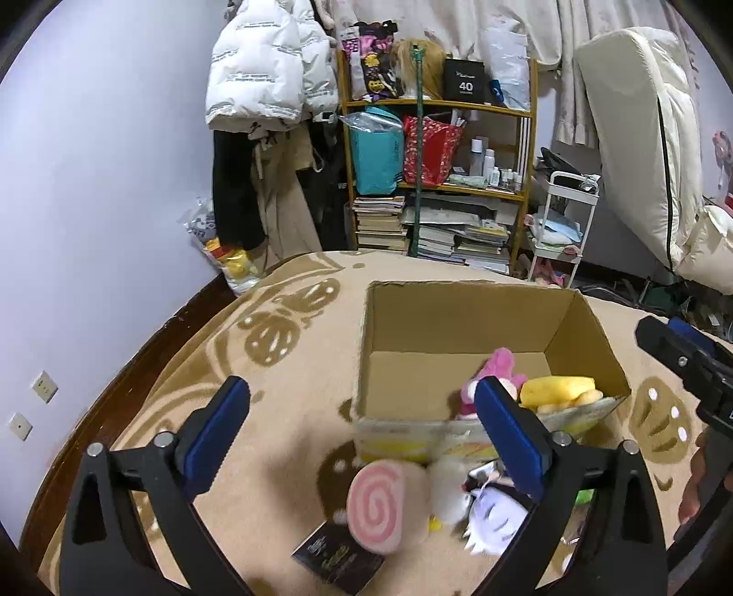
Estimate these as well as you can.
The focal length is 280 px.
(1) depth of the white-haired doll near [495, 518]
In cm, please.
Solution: 14.6 centimetres.
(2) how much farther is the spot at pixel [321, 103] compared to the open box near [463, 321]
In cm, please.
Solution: 46.1 centimetres.
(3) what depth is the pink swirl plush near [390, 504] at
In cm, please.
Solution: 16.5 centimetres.
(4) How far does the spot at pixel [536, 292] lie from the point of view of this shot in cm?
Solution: 26.1 centimetres.
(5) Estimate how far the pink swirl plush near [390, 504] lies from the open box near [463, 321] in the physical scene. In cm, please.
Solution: 20.0 centimetres.
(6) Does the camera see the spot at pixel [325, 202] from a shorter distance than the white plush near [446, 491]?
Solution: No.
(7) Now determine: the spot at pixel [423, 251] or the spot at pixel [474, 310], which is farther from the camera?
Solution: The spot at pixel [423, 251].
